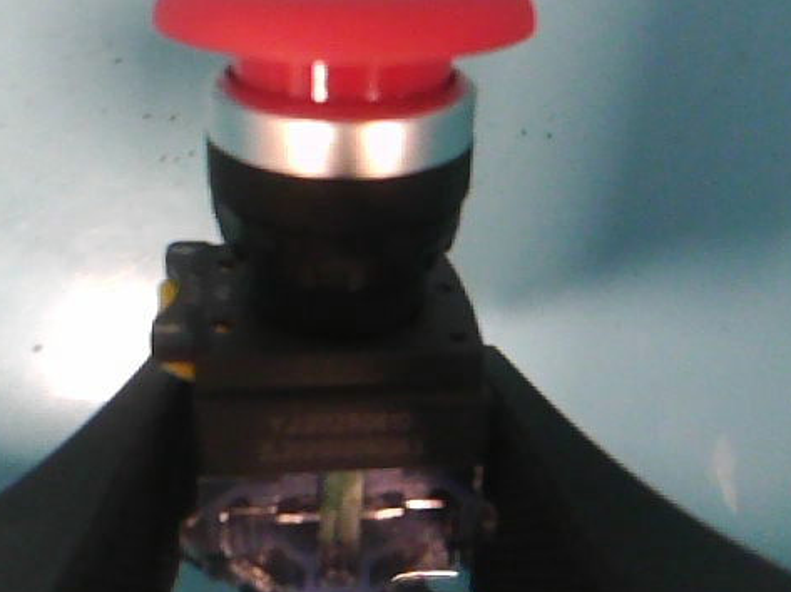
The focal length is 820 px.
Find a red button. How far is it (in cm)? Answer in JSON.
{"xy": [320, 29], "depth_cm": 7.7}
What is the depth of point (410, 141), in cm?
8.4
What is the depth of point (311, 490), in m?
0.096
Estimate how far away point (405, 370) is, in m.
0.092
